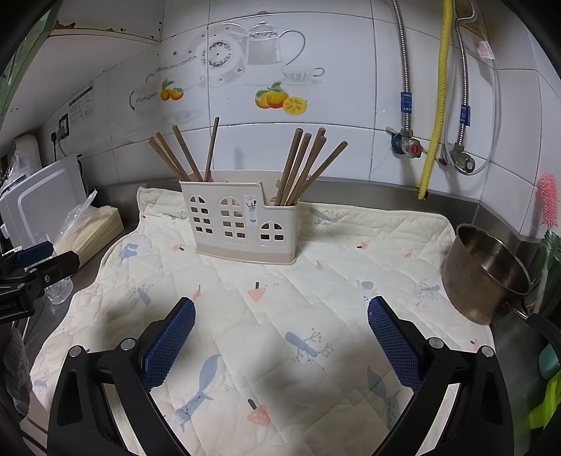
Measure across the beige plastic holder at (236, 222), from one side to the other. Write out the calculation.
Physical size ≈ 15.6 cm
Edge pixels: (238, 170), (238, 260)
Size in the image = 260 − 170 = 90 px
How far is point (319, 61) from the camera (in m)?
0.296
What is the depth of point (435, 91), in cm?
26.9
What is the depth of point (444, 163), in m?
0.341
